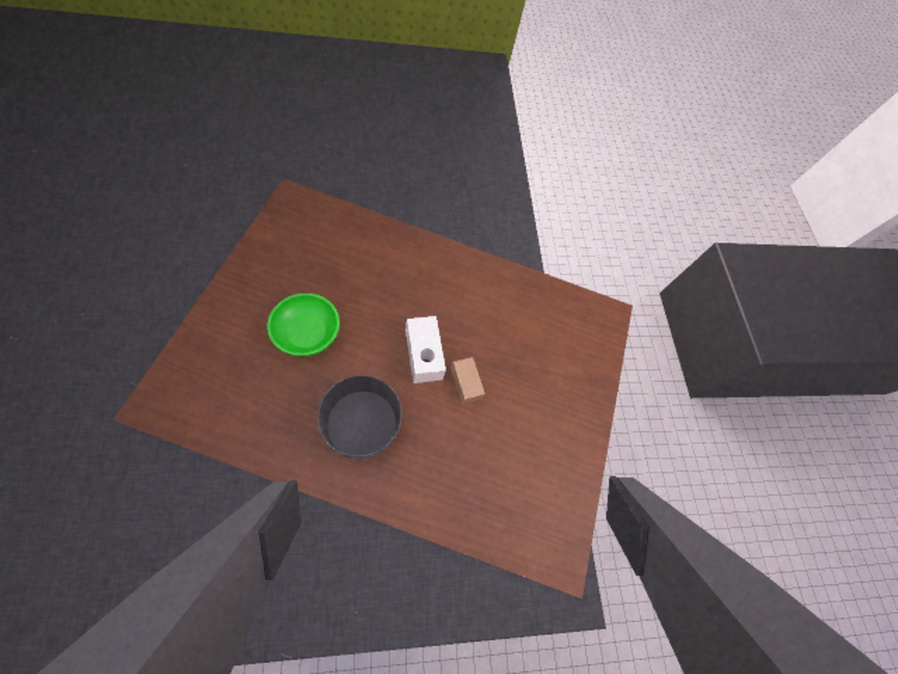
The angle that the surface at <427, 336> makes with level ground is 0 degrees.
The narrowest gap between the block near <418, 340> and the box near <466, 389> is 14 mm.
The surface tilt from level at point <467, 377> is 1 degree.
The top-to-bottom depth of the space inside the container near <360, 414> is 43 mm.
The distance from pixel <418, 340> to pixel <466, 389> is 85 mm.
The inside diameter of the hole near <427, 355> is 19 mm.
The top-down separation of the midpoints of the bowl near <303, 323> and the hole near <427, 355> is 160 mm.
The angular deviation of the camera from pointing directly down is 26 degrees.
